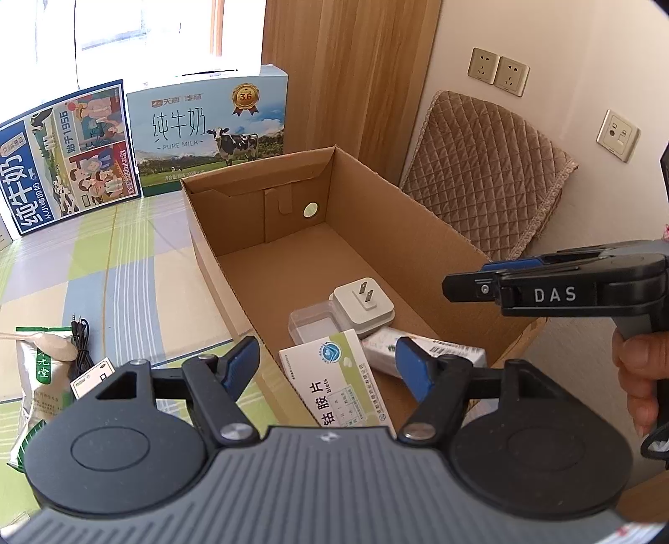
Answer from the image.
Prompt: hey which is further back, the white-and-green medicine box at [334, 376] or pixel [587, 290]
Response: The white-and-green medicine box at [334, 376].

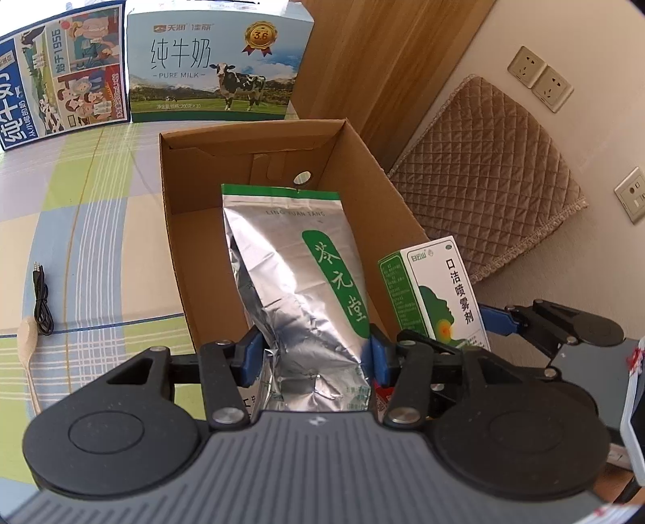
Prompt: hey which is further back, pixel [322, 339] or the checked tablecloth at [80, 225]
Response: The checked tablecloth at [80, 225].

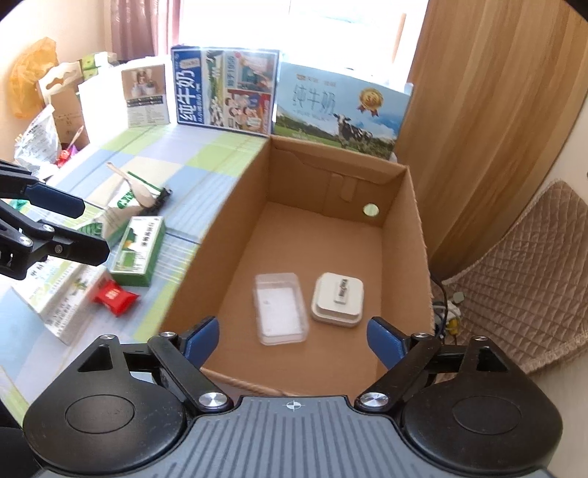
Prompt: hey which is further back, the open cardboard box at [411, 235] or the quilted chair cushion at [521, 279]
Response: The quilted chair cushion.

